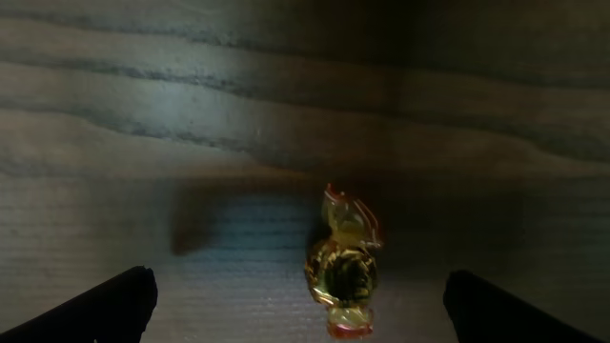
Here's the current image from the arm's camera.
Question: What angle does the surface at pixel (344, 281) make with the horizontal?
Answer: 11 deg

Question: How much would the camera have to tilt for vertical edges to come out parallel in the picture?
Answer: 72 deg

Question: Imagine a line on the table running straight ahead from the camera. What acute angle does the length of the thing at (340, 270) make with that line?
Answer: 1 deg

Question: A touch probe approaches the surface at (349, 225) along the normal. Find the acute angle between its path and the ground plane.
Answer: 71 deg

